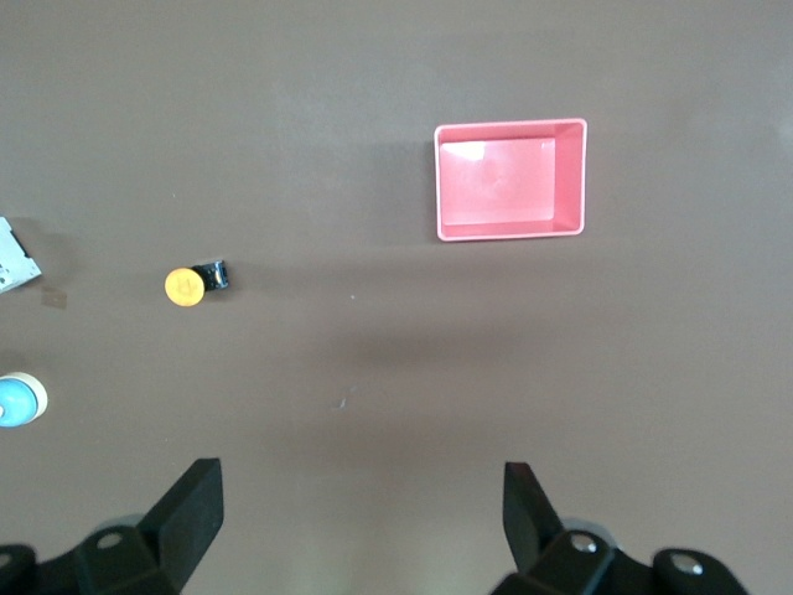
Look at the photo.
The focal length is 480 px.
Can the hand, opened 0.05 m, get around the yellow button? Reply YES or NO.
YES
